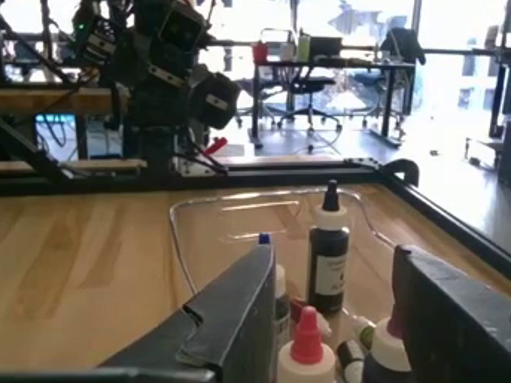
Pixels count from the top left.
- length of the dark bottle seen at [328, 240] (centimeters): 11.9
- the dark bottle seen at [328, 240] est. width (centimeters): 3.2
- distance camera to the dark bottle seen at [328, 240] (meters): 0.413
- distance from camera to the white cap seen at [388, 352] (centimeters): 24.4
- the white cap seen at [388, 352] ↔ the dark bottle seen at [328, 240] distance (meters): 0.175
